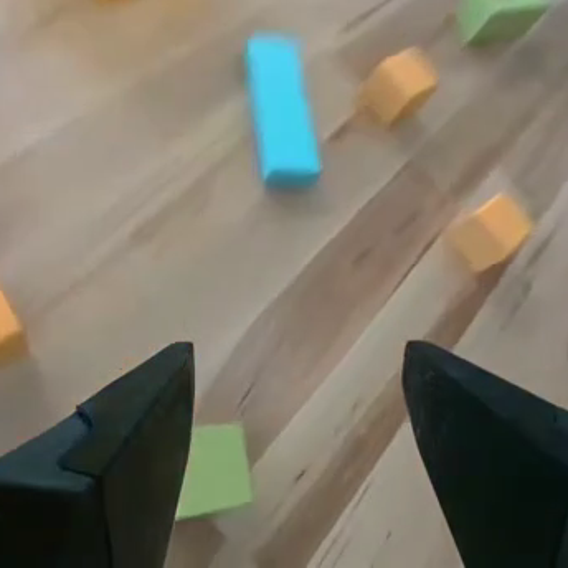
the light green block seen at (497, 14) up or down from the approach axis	up
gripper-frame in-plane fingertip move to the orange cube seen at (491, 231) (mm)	right 115; down 21
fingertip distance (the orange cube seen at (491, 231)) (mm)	217
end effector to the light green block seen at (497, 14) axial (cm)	31.4
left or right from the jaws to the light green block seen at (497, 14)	right
